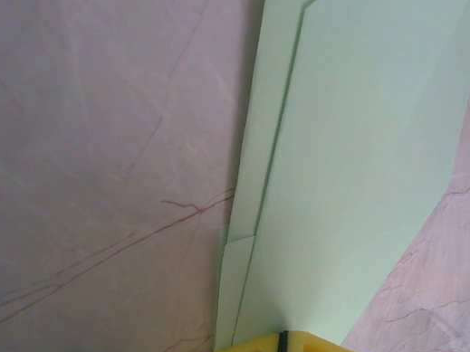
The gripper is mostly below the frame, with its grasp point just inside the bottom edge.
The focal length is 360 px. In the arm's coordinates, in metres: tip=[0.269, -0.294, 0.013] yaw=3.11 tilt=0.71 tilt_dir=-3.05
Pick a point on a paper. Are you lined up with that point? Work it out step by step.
Paper: at (383, 72)
Going straight down, the gripper lands at: (276, 348)
Offset right in the picture ≈ 0.033 m
Offset up in the picture ≈ 0.068 m
Picture right, in the arm's axes = (cos(yaw), sin(yaw)) = (cos(3.11), sin(3.11)) = (-1.000, 0.032)
Picture up, in the arm's axes = (-sin(yaw), cos(yaw)) = (-0.032, -1.000)
Move = offset right · picture right + offset up · picture up = 0.033 · (-1.000, 0.032) + 0.068 · (-0.032, -1.000) = (-0.035, -0.067) m
Goal = tip + move = (0.269, -0.294) + (-0.035, -0.067) = (0.234, -0.361) m
Length of the move = √((-0.035)² + (-0.067)²) = 0.076 m
Lined up (within 0.02 m)? 0.076 ≥ 0.02, so no
